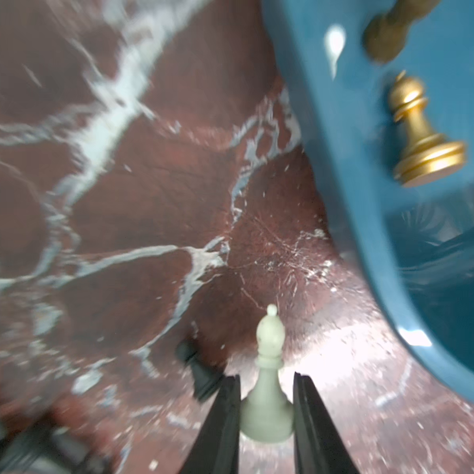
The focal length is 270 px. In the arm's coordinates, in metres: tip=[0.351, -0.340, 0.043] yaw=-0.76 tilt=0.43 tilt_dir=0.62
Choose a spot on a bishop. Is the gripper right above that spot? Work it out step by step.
Bishop: pixel (267, 370)
Spot straight below the gripper: (266, 385)
Offset right in the image ≈ -0.001 m
Offset up in the image ≈ 0.006 m
Image right, in the arm's axes = (cos(yaw), sin(yaw)) = (cos(-0.76), sin(-0.76)) = (0.725, -0.689)
Image up, in the arm's axes = (-sin(yaw), cos(yaw)) = (0.689, 0.725)
Move = offset right × image right + offset up × image up = -0.001 × (0.725, -0.689) + 0.006 × (0.689, 0.725) = (0.003, 0.005) m
New position = tip + move = (0.351, -0.340) + (0.003, 0.005) = (0.354, -0.335) m
Distance to move = √(0.003² + 0.005²) = 0.006 m
Lined up (within 0.02 m)? 0.006 < 0.02, so yes
